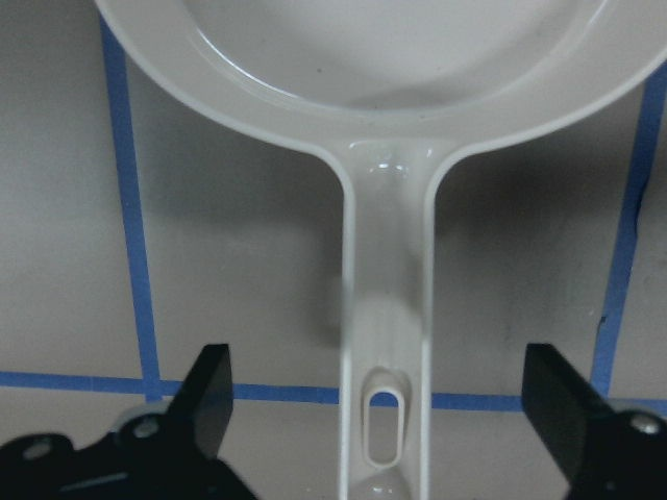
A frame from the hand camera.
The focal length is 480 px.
1. how far away is pixel [504, 455] from the camera in this shot
I need it in centimetres. Format: JSON
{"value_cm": 26.6}
2. Work out how far pixel [504, 455] is from pixel [577, 168]. I need it in centimetres. Format: JSON
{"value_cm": 15.9}
3. At what distance from the camera does pixel [449, 457] appear? I need it in centimetres. Format: JSON
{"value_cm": 26.8}
4. How far does the camera sit from pixel [577, 168]? I need it in centimetres. Format: JSON
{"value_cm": 22.5}
5. Which is farther from the spot the photo was taken from, pixel [265, 455] or pixel [159, 468]? Format: JSON
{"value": "pixel [265, 455]"}
6. Which of pixel [44, 422] and pixel [384, 327] is the camera farther from? Format: JSON
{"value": "pixel [44, 422]"}
